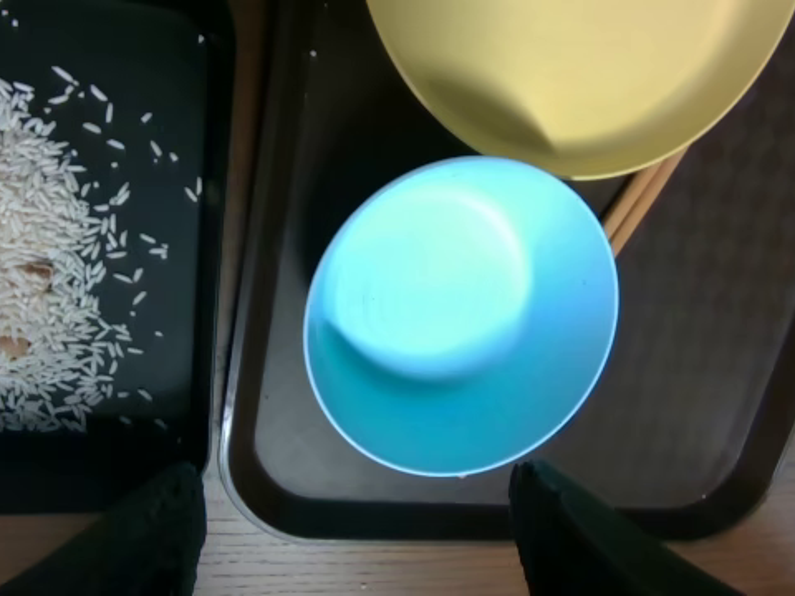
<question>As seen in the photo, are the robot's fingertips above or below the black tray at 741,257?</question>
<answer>below</answer>
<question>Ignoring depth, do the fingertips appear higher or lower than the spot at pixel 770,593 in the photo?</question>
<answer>higher</answer>
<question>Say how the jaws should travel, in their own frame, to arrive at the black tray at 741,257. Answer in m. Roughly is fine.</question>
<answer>right: 0.19; down: 0.03; forward: 0.18</answer>
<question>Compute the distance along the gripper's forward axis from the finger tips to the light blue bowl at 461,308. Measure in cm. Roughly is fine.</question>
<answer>14</answer>
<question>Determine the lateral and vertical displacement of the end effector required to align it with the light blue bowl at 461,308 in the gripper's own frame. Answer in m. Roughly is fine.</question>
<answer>right: 0.05; down: 0.04</answer>
